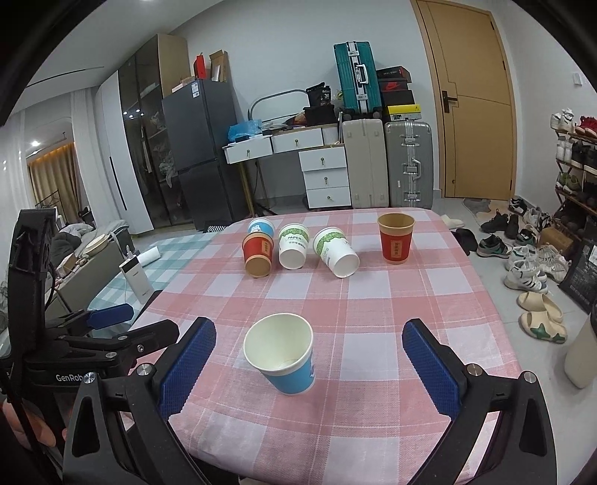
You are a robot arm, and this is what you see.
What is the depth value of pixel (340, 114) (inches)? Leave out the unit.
59.7
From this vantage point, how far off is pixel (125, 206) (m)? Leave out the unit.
2.688
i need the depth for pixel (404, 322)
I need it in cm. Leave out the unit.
32.0
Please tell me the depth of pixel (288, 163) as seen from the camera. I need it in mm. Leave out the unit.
2235
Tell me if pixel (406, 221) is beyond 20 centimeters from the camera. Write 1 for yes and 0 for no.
1
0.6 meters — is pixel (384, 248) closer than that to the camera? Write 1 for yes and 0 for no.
1
